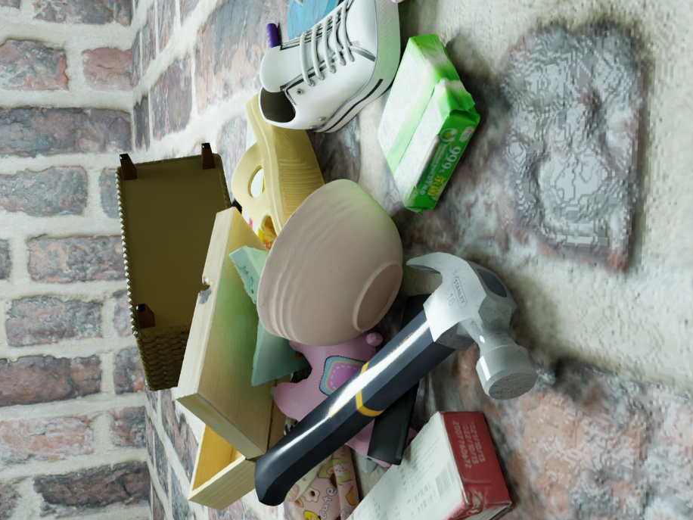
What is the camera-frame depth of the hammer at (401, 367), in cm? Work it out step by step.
Edge pixels: (255, 486), (533, 361)
Actual size across the line of sight ≈ 24.2 cm
Apparent size = √((533 − 255)² + (486 − 361)²) = 305 px
Focal length ≈ 690 px
Depth = focal length × actual size / apparent size = 690 × 24.2 / 305 = 54.7 cm
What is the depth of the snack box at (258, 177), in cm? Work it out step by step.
Edge pixels: (247, 122), (261, 240)
Actual size across the line of sight ≈ 16.1 cm
Apparent size = √((261 − 247)² + (240 − 122)²) = 119 px
Depth = focal length × actual size / apparent size = 690 × 16.1 / 119 = 93.4 cm
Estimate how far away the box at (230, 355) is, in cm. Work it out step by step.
Edge pixels: (215, 219), (245, 495)
Actual size across the line of sight ≈ 31.1 cm
Apparent size = √((245 − 215)² + (495 − 219)²) = 278 px
Depth = focal length × actual size / apparent size = 690 × 31.1 / 278 = 77.2 cm
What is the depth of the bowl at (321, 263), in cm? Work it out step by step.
Edge pixels: (334, 180), (334, 345)
Actual size across the line of sight ≈ 14.3 cm
Apparent size = 345 − 180 = 165 px
Depth = focal length × actual size / apparent size = 690 × 14.3 / 165 = 59.8 cm
